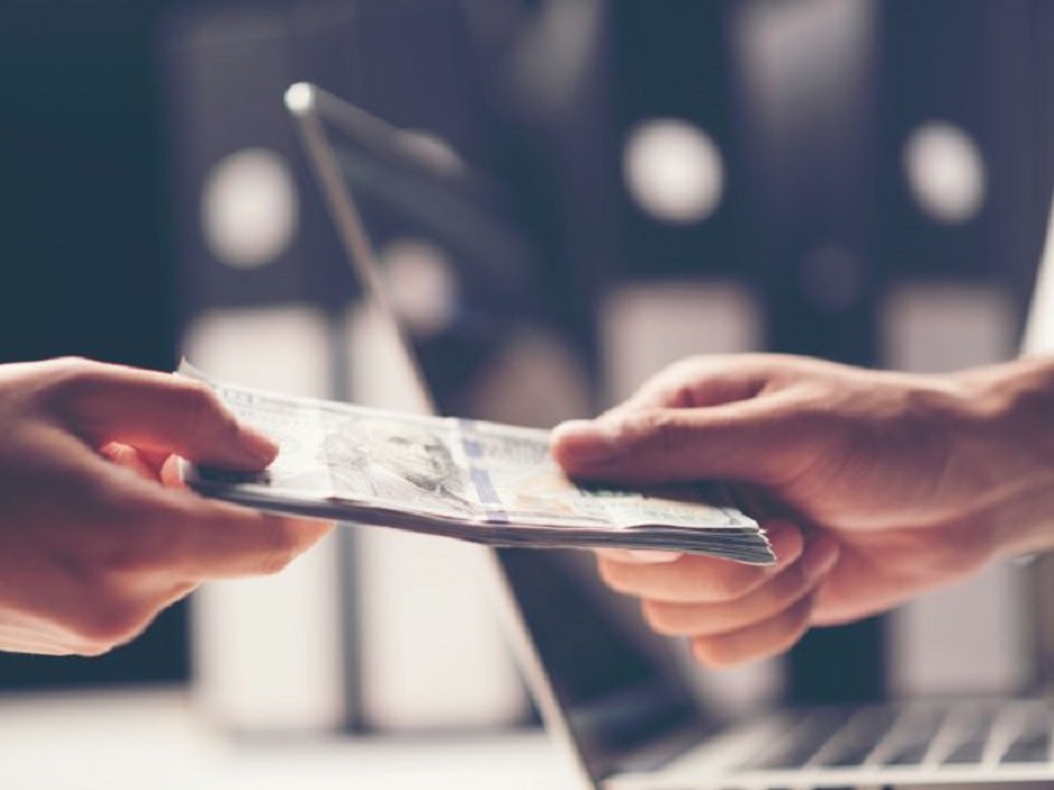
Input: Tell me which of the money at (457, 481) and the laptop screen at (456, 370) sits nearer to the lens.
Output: It looks like the money is nearer.
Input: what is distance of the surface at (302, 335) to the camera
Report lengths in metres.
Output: 0.68 m, roughly.
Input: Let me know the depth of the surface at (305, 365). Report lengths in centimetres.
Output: The camera is 68 cm from the surface at (305, 365).
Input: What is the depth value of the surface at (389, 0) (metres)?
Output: I'd say 0.68 m.
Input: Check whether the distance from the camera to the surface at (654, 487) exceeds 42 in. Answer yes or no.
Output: No.
